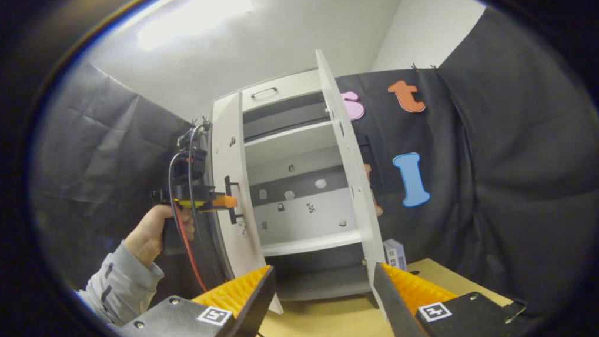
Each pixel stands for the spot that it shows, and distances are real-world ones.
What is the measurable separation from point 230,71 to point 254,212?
2.03 metres

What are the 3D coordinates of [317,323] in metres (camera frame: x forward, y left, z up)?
(0.483, -0.045, -0.657)

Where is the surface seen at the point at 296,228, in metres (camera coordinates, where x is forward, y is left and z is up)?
(0.887, 0.019, -0.333)

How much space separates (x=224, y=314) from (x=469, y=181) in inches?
46.83

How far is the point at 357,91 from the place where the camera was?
105.0cm

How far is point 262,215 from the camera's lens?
939 millimetres

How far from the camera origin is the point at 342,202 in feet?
2.86

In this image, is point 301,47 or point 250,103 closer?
point 250,103

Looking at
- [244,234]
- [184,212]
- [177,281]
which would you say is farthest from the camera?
[177,281]

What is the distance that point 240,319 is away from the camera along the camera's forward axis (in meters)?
0.07

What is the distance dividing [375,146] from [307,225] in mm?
583

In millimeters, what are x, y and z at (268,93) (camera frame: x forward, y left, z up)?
(739, 136, 363)

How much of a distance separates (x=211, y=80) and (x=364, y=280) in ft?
8.90

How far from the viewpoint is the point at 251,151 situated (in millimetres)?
806

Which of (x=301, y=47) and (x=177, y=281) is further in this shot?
(x=301, y=47)

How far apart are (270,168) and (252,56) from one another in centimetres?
176.9

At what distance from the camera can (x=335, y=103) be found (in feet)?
1.26

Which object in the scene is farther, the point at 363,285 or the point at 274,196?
the point at 274,196

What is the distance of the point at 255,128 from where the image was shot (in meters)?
0.93

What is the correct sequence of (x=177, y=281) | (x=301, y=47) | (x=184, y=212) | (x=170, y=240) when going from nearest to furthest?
(x=170, y=240) → (x=184, y=212) → (x=177, y=281) → (x=301, y=47)

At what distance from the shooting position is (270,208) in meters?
0.94

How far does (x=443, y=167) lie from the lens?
0.80 metres

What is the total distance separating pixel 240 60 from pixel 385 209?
7.472ft
